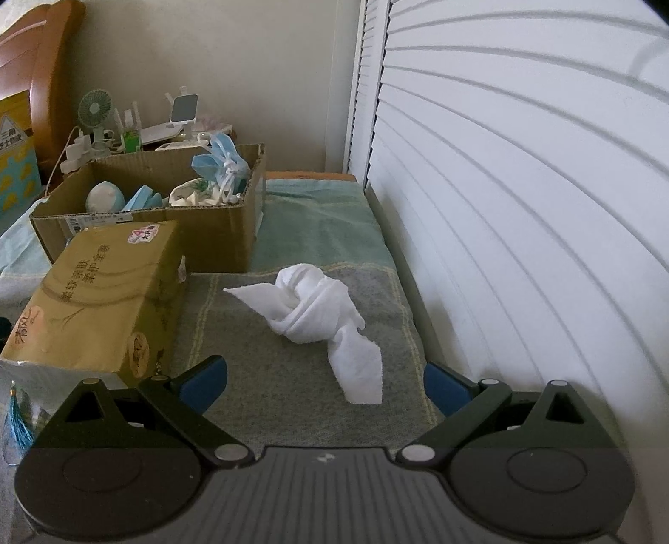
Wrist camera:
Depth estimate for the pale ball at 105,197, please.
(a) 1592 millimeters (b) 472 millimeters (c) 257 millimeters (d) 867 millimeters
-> (c)
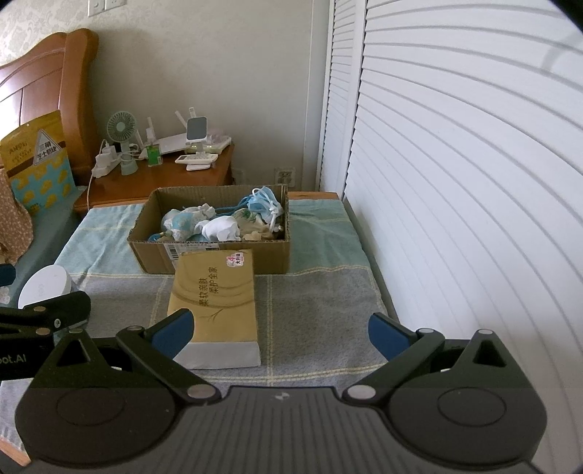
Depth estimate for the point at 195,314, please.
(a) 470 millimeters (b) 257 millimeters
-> (b)
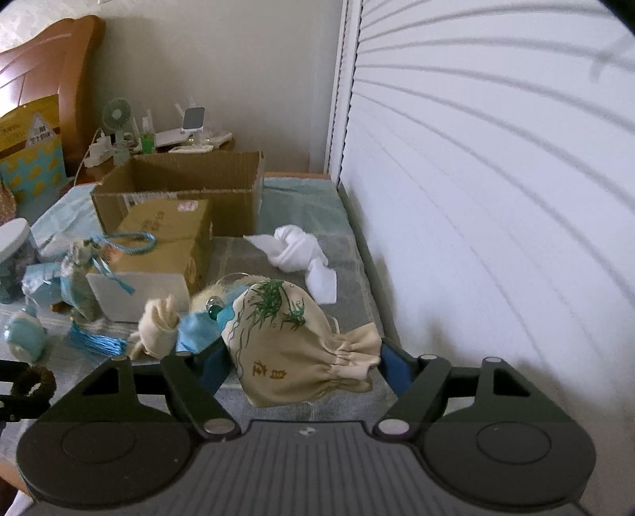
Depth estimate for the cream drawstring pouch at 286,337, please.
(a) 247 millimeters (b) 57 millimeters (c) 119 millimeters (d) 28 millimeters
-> (c)
